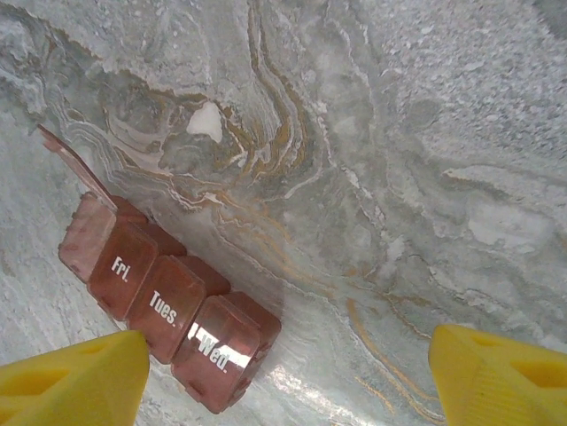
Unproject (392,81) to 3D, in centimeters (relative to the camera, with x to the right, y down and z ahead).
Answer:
(4.3, -5.2, 13.6)

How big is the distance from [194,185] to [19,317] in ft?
0.487

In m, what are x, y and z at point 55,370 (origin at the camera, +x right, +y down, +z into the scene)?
(-0.047, 0.032, 0.070)

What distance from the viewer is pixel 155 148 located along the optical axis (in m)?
0.179

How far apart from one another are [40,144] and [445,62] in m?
0.230

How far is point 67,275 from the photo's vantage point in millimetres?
197

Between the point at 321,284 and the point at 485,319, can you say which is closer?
the point at 485,319

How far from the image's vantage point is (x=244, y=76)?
0.530 feet

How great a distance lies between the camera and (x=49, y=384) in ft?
0.235

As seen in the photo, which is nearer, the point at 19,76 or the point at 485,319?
the point at 485,319

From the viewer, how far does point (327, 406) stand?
0.136 m

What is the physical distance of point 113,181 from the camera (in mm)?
188

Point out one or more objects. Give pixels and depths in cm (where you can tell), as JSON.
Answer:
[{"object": "containers", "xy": [165, 306], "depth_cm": 14.2}, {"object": "far-end lid", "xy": [66, 160]}]

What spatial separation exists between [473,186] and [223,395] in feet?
0.392

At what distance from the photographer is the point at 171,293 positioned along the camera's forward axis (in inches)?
5.58

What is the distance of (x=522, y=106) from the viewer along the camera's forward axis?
11.8 centimetres

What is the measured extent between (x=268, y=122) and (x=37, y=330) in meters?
0.184

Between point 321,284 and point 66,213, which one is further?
point 66,213
